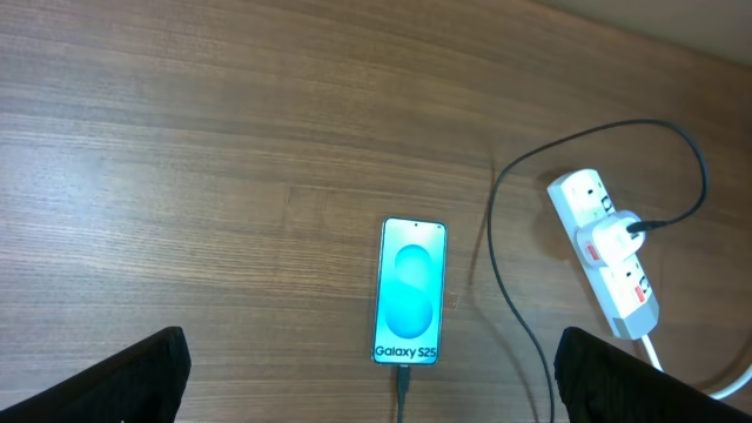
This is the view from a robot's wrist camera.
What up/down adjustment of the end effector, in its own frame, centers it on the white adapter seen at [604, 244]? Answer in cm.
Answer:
The gripper should go 13.8 centimetres down.
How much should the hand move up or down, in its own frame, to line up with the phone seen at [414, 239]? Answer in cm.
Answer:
You'd move 12.8 centimetres down.
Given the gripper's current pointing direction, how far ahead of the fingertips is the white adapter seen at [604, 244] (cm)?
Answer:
That'd be 27.9 centimetres.
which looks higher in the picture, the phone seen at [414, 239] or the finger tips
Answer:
The phone seen at [414, 239] is higher in the picture.
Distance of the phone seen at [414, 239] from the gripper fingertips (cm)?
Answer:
Something like 30.6 centimetres.
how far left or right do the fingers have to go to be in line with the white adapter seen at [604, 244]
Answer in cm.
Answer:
Something like 24.5 centimetres to the right.
